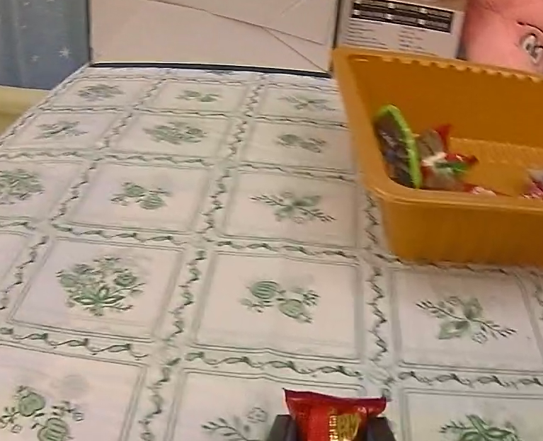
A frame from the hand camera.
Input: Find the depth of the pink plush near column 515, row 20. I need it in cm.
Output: about 52.6 centimetres
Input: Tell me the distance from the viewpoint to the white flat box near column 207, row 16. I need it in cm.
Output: about 53.0 centimetres
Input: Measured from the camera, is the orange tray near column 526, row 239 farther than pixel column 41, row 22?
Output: no
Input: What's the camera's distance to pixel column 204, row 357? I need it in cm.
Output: about 24.1 centimetres
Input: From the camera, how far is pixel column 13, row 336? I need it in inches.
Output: about 9.6 inches
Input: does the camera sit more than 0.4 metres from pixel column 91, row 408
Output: no
